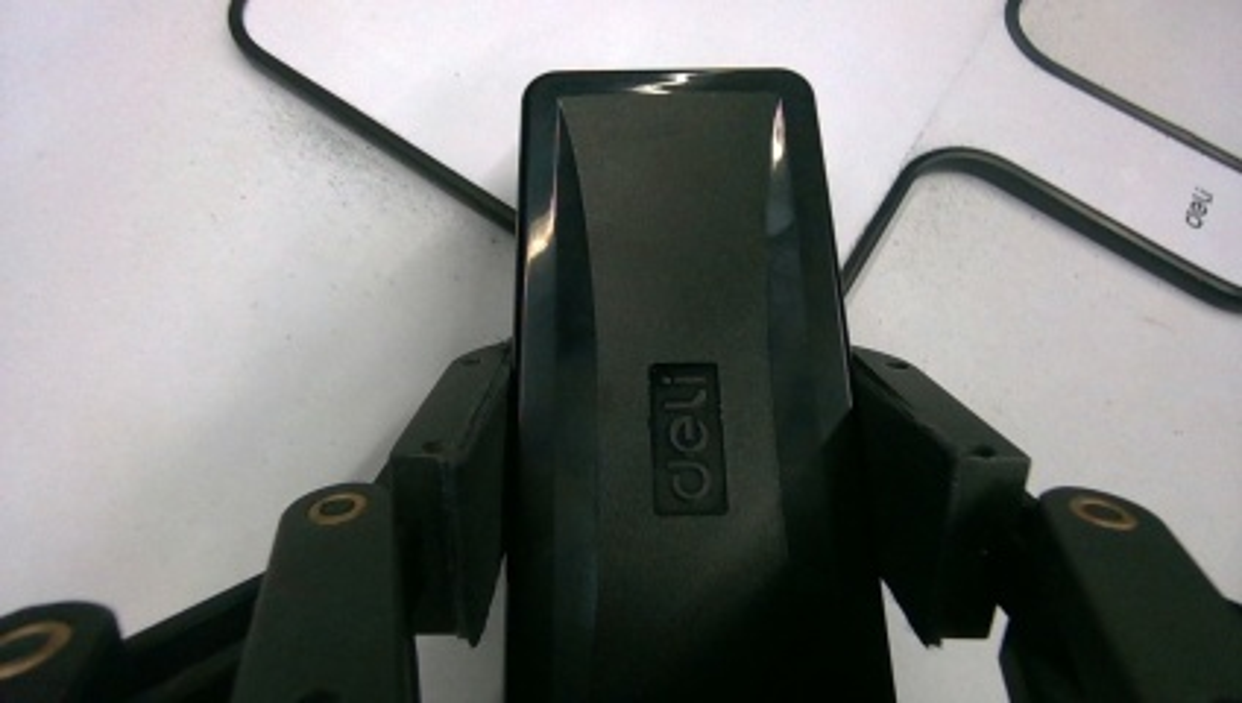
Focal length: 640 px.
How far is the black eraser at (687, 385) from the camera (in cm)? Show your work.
Actual span ≈ 4.3 cm
Edge pixels: (517, 385), (850, 385)
Span in pixels = 850 - 517 = 333 px
Depth = focal length * actual span / span in pixels = 640 * 4.3 / 333 = 8.3 cm
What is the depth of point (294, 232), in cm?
13.9
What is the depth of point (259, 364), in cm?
12.8
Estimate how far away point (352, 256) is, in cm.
13.8
